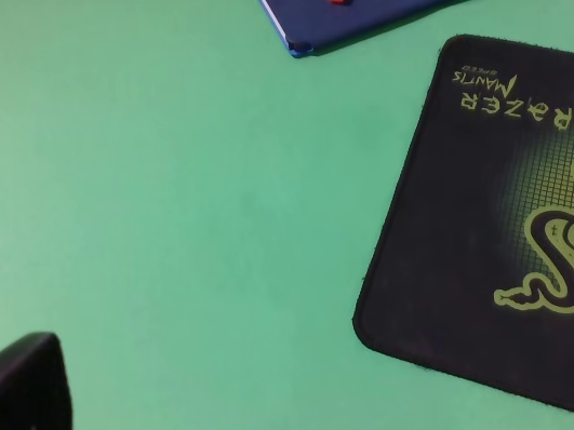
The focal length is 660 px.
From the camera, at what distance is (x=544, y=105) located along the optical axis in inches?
17.32

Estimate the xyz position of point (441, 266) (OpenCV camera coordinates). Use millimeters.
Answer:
(91, 30, 387)

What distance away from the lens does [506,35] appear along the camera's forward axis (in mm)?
478

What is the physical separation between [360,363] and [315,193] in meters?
0.12

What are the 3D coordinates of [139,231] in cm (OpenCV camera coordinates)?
(-9.4, 1.1, 42.2)

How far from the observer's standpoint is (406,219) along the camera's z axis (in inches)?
15.97

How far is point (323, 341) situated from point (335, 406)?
1.43 inches

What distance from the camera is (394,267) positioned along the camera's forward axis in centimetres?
39.0

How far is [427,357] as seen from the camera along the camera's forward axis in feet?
1.19

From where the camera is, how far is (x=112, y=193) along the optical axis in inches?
17.31

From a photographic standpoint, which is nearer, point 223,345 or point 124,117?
point 223,345

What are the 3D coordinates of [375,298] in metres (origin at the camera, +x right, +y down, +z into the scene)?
(0.052, 0.049, 0.382)

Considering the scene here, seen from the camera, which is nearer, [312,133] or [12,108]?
[312,133]

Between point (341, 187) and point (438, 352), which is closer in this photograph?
point (438, 352)

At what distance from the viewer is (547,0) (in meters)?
0.49

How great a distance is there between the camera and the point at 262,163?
0.44 m

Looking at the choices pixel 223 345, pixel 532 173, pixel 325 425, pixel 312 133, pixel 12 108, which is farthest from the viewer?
pixel 12 108

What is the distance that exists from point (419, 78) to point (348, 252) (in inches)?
5.81

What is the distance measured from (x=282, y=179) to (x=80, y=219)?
13.3 cm

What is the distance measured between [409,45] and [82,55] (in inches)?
9.72

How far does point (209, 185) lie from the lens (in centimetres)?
43.5

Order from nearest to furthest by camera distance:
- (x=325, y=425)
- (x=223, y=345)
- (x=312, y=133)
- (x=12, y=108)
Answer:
(x=325, y=425) < (x=223, y=345) < (x=312, y=133) < (x=12, y=108)

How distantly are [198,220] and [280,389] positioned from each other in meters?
0.12
